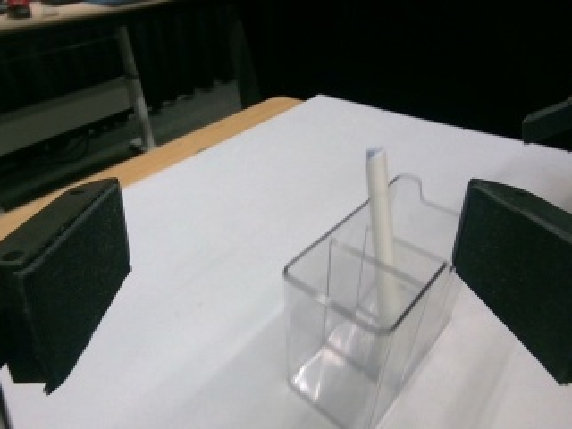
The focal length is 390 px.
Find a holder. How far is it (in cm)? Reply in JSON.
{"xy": [353, 358], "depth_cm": 19.0}
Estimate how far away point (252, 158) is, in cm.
52.3
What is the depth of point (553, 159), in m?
0.471
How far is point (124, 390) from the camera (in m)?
0.263
